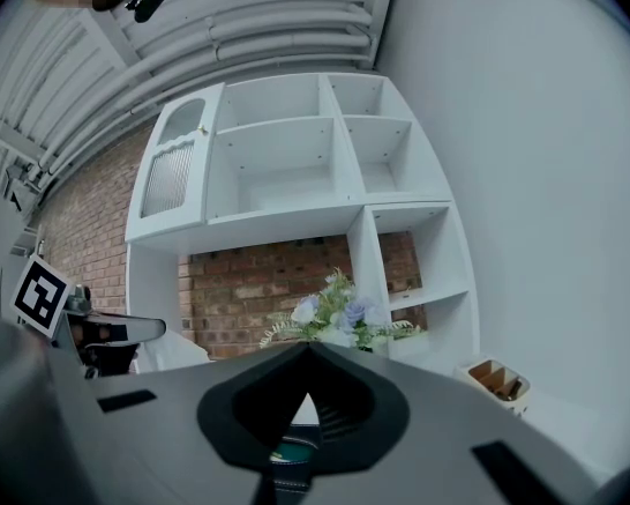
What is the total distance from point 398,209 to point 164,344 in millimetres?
547

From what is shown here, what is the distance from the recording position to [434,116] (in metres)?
0.48

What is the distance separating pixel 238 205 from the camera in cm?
64.7

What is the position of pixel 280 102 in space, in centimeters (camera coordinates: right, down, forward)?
(-14.6, -67.5, 63.6)

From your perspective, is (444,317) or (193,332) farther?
(193,332)

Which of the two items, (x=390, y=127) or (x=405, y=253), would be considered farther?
(x=405, y=253)

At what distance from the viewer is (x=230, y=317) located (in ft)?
2.09

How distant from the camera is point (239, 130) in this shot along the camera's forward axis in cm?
45.9

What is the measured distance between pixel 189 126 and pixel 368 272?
760mm

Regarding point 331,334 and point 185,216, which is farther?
point 185,216

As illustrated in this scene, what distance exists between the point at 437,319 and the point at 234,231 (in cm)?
71.4

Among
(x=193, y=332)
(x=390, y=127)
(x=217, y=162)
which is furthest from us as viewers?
(x=193, y=332)

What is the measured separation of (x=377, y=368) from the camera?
6.9 centimetres

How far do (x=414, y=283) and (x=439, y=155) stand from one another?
51.6cm

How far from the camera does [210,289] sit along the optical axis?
2.148ft

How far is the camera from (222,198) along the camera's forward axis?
49.8 cm

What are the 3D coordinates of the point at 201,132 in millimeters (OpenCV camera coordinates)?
(-358, -387, 432)

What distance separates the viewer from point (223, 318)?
0.63 m

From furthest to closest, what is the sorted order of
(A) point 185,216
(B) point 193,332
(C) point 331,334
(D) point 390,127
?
(B) point 193,332 → (D) point 390,127 → (A) point 185,216 → (C) point 331,334

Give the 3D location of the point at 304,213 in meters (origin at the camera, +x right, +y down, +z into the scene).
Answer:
(-0.027, -0.097, 0.425)

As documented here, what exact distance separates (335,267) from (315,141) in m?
0.48

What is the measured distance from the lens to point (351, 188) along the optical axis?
0.47 metres

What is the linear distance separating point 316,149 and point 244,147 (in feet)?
0.88
